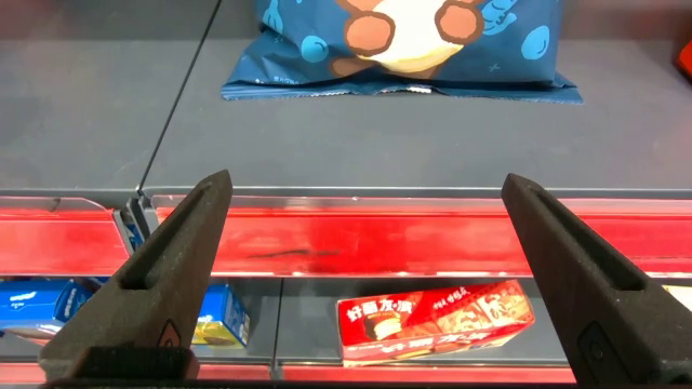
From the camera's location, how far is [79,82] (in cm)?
22.1

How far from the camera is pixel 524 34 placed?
0.175 meters

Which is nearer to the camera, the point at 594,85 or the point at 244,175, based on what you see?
the point at 244,175

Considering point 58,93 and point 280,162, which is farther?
point 58,93

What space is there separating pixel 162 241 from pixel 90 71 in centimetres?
20.6

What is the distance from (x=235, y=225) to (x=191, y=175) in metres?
0.035

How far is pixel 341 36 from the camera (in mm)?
177

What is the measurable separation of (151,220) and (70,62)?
0.145 metres

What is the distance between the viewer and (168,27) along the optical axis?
0.830ft

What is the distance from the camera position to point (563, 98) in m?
0.211

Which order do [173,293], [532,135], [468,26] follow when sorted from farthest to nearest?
1. [532,135]
2. [468,26]
3. [173,293]

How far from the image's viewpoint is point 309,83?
0.702 ft

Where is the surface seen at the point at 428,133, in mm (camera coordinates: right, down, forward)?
(47, -34, 196)

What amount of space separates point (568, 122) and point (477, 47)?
7.4 centimetres

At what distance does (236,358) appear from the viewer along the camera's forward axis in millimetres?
505

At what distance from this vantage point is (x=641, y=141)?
0.195m

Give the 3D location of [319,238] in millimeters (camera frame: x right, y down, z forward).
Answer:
(-13, 22, 178)

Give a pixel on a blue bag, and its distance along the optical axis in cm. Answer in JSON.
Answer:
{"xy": [410, 43], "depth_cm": 17.8}
